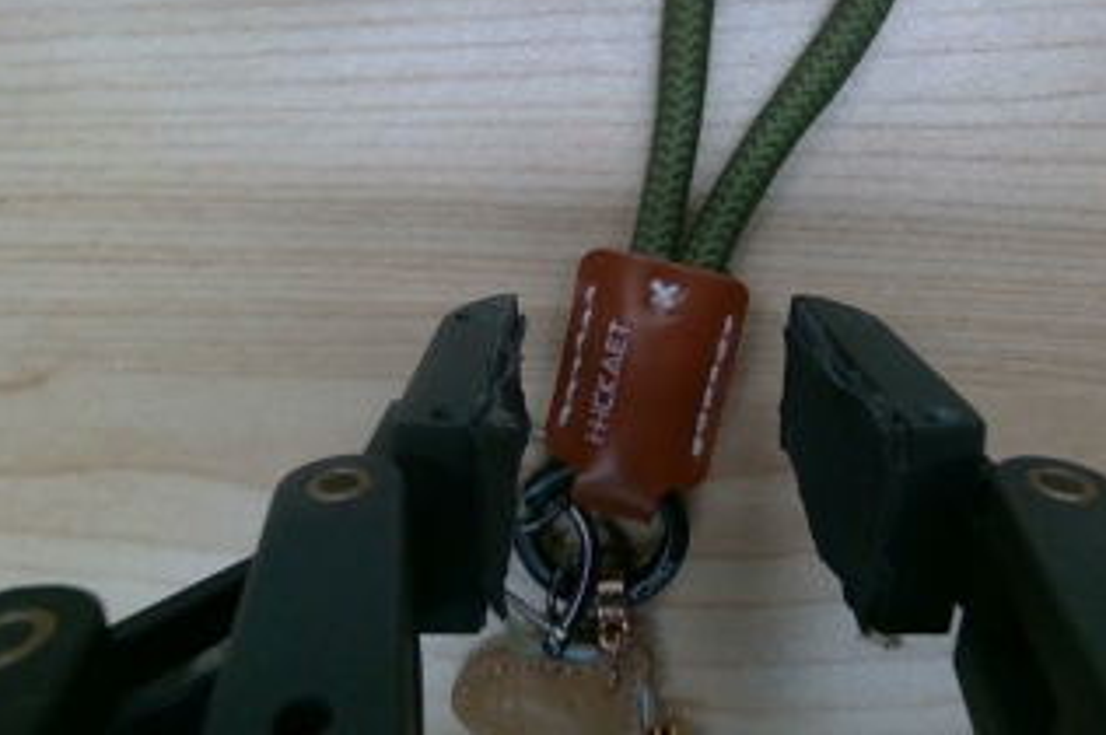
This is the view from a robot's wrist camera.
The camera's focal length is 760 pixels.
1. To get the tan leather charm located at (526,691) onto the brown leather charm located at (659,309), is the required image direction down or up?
up
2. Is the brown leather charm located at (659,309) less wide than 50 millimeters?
yes
